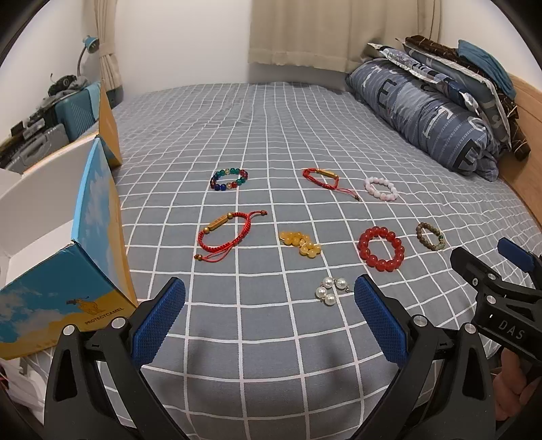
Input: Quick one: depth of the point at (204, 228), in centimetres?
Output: 25.0cm
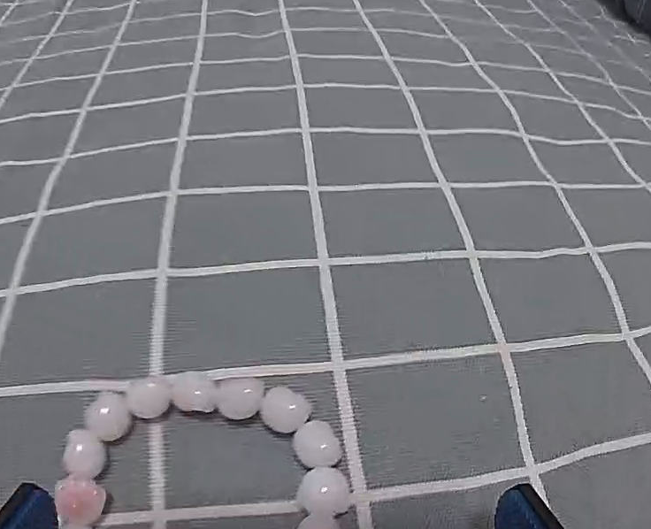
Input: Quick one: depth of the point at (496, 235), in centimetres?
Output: 18.6cm
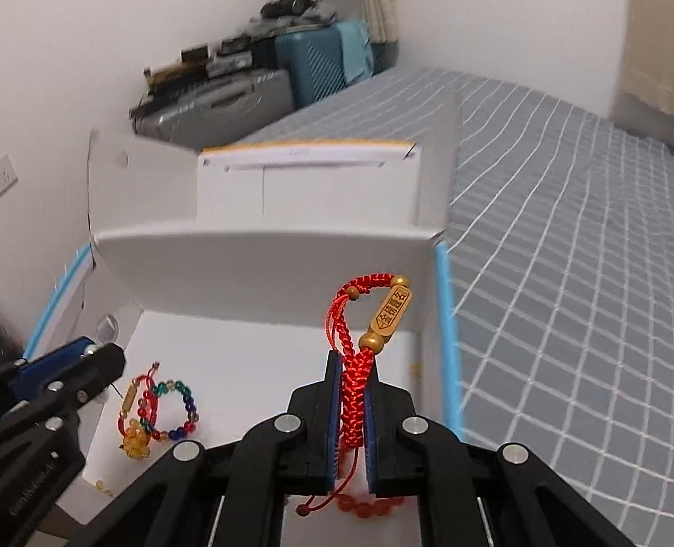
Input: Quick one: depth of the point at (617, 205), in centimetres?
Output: 45.7cm
